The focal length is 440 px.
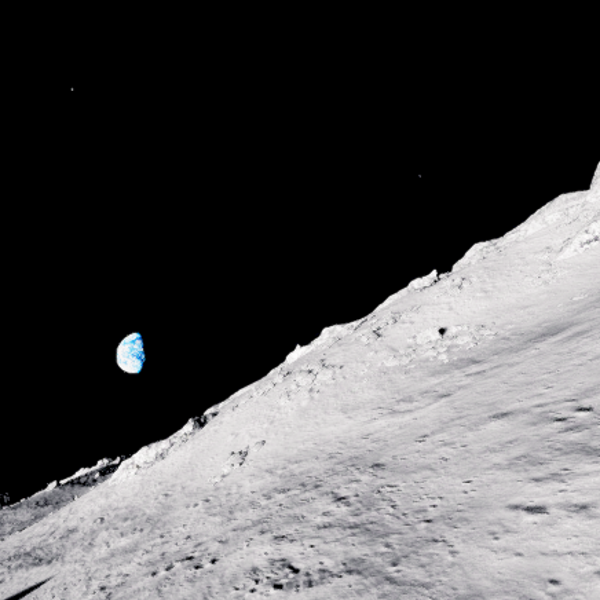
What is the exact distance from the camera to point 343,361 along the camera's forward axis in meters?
48.4

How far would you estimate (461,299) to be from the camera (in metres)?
49.5

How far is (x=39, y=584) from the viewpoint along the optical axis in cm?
3315

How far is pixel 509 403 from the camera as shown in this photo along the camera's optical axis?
20777mm

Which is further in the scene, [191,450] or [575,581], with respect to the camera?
[191,450]

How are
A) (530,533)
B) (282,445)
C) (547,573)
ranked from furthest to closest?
1. (282,445)
2. (530,533)
3. (547,573)

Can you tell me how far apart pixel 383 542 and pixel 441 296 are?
42196mm

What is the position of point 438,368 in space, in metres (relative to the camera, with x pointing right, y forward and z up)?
(11.68, 35.91, -5.76)

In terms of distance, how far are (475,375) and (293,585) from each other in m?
19.4

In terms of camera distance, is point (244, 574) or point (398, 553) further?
point (244, 574)

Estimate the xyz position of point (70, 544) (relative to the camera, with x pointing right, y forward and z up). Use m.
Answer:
(-19.41, 39.99, -21.03)

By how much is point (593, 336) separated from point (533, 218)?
52.8 meters

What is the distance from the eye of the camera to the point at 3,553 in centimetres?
4997

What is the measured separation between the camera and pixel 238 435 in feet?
151

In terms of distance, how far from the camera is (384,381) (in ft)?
127

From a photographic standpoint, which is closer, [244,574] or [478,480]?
[478,480]

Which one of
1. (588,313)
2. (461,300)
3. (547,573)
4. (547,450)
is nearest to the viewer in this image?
(547,573)

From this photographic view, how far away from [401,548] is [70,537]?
129 feet

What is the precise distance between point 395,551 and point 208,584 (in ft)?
28.8

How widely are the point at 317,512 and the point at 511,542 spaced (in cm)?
1028

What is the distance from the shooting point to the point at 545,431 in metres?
16.3

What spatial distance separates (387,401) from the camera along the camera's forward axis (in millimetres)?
34456

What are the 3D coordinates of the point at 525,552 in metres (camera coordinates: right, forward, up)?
(5.92, 11.06, -6.63)
